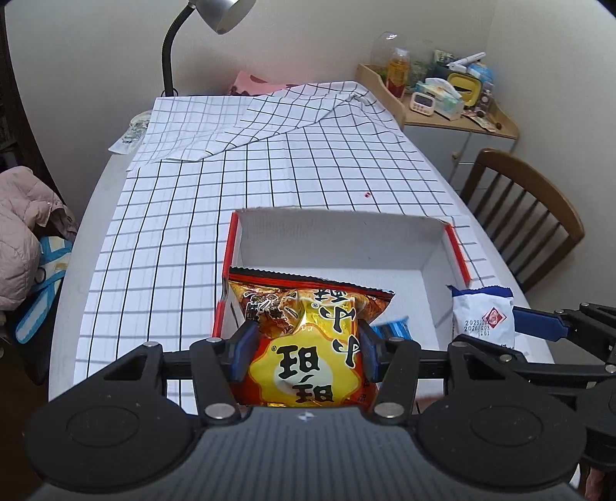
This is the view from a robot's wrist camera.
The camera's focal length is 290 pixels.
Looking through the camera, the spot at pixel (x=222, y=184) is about 0.53 meters away.
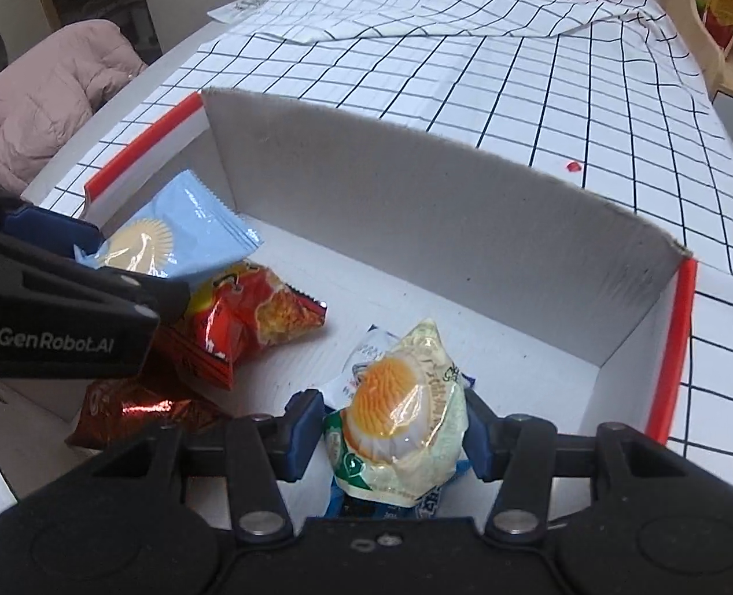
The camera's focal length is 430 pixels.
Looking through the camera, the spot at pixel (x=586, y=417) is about 0.21 meters away.
